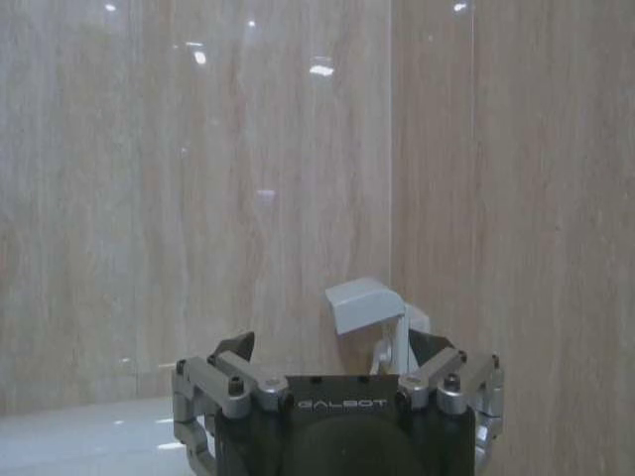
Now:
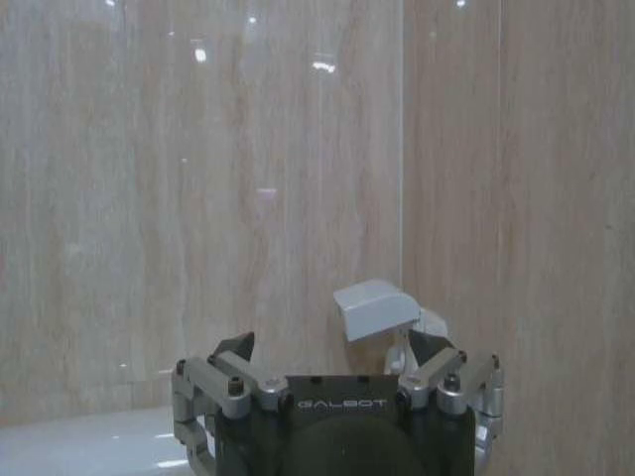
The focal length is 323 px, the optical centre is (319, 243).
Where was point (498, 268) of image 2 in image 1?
[472, 267]
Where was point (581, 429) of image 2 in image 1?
[537, 410]
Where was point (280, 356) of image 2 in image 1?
[275, 350]
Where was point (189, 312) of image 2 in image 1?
[189, 309]
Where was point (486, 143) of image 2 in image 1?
[462, 151]
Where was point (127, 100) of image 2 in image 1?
[132, 110]
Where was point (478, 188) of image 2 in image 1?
[456, 193]
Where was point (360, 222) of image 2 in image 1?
[351, 224]
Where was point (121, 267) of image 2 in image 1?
[126, 266]
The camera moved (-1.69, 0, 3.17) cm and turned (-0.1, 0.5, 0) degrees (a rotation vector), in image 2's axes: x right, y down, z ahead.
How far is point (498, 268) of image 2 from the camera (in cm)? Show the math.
Same point in image 1: (472, 267)
Lens distortion: small
With the camera's turn undone = (472, 267) rotated by (0.1, -0.5, 0) degrees = (469, 266)
Parallax in x = 469 - 498 = -29 px
Pixels from centre = 469 - 319 = 150 px
Depth = (focal length * move right - pixels from centre * move ahead) / parallax = (323 * (-1.69) - 150 * 3.17) / (-29) = (-545.87 - 475.5) / (-29) = -1021.37 / (-29) = 35.2 cm
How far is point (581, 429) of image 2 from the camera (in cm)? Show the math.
Same point in image 1: (537, 410)
Lens distortion: small, but non-square pixels can throw off triangulation
Depth by eye ≈ 25.2 cm
